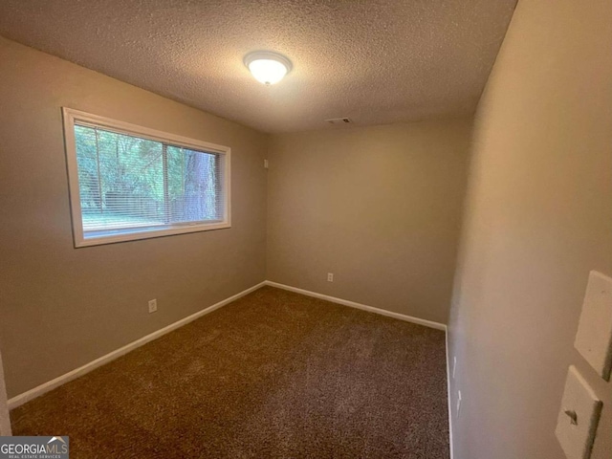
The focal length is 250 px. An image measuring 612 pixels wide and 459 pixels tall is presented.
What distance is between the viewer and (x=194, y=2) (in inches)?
45.4

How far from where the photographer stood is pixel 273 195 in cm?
372

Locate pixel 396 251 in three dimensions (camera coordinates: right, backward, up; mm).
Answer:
(1067, -2990, -265)

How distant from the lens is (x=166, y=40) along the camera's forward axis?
57.0 inches

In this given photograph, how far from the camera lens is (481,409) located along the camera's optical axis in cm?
95

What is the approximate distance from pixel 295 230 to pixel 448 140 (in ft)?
6.97

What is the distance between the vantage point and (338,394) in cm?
188

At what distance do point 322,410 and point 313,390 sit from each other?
0.62 ft

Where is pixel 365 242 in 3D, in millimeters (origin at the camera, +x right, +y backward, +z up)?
(746, -3162, -161)

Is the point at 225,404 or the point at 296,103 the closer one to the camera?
the point at 225,404

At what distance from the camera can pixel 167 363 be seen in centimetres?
212

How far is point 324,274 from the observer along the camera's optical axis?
11.5 feet

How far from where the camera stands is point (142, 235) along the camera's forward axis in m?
2.27

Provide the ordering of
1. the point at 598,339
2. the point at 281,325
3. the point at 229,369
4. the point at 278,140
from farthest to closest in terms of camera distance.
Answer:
the point at 278,140
the point at 281,325
the point at 229,369
the point at 598,339

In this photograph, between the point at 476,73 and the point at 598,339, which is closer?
the point at 598,339

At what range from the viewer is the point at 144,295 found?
2.35 meters

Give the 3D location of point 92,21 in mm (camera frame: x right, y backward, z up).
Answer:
(-1108, -1313, 1078)

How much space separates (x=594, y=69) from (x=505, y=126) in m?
0.74

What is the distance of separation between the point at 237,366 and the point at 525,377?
205 cm

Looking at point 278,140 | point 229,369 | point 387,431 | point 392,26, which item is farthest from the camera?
point 278,140

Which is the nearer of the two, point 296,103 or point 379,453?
point 379,453

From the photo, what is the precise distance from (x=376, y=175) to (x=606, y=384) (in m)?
2.83

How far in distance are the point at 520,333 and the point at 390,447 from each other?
132cm
